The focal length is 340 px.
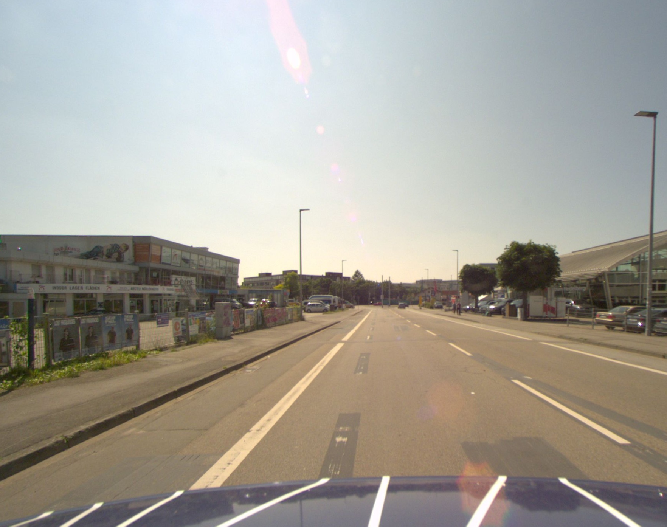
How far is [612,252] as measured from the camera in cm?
3088

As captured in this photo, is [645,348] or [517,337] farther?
[517,337]

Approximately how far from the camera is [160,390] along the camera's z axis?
6683 mm

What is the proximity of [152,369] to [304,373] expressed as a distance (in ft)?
11.7

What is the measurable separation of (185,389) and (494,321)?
86.0 feet

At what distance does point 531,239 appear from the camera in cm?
2606

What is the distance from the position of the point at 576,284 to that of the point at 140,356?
37.1m

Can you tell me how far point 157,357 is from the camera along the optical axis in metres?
10.1

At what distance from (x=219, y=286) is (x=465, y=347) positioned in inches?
2737

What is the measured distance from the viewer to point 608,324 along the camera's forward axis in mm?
15110

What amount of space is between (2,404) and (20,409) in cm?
59

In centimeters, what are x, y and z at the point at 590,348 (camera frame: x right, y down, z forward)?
(1021, 329, 1187)

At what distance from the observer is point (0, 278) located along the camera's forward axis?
36789 mm

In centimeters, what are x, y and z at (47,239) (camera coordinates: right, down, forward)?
(-3735, -257, 5375)

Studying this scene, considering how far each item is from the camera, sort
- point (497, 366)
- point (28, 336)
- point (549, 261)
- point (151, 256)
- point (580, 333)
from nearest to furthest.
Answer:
point (28, 336) → point (497, 366) → point (580, 333) → point (549, 261) → point (151, 256)

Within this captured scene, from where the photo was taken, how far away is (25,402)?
5988mm

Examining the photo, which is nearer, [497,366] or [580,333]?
[497,366]

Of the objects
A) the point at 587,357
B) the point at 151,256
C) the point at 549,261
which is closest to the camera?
the point at 587,357

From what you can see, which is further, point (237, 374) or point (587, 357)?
point (587, 357)

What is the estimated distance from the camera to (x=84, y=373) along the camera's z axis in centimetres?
785

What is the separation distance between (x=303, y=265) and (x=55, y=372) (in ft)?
72.0

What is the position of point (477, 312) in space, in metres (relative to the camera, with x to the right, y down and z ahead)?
(17.36, 5.80, 38.31)

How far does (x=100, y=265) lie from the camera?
45.4m
